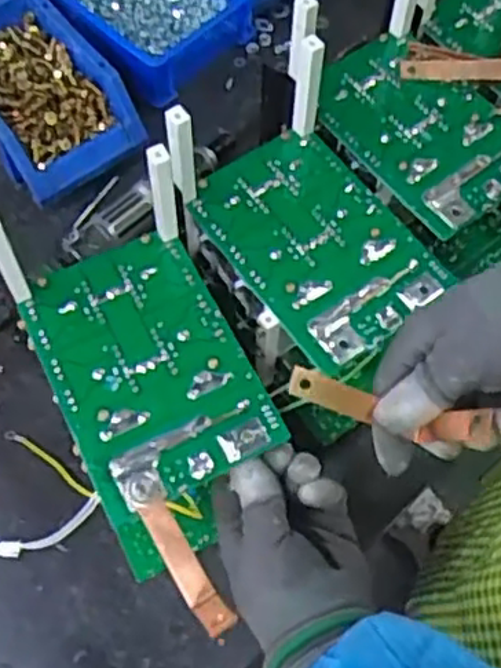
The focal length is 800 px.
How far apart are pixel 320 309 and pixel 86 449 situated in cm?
16.6

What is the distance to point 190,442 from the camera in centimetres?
46.5

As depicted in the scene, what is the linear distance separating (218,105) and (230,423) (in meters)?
0.374

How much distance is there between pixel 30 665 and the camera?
21.09 inches

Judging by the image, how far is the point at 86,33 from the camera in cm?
69.2

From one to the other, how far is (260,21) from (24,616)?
573mm

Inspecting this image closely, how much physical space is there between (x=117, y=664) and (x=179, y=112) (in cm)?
35.4

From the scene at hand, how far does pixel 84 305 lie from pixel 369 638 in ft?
0.827

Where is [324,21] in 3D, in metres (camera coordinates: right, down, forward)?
(0.072, -0.305, 0.762)

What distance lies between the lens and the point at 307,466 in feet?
1.534

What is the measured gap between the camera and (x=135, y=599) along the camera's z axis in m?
0.559

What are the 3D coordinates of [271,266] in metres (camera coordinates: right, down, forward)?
(0.014, -0.044, 0.514)

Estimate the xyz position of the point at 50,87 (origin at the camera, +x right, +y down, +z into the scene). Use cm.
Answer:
(-17.2, -21.2, 67.6)

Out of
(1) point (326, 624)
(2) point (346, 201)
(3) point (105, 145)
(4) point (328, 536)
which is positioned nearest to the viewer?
(1) point (326, 624)

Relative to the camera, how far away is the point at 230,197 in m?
0.538

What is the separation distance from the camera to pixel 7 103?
0.658m

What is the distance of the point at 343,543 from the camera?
0.476 metres

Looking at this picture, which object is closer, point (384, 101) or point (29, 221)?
point (384, 101)

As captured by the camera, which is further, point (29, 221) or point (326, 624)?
point (29, 221)

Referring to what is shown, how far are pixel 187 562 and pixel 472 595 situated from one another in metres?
0.194

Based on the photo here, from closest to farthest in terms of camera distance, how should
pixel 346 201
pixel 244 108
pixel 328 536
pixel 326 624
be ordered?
pixel 326 624 → pixel 328 536 → pixel 346 201 → pixel 244 108

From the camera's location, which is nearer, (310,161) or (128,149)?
(310,161)

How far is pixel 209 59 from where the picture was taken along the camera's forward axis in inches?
29.12
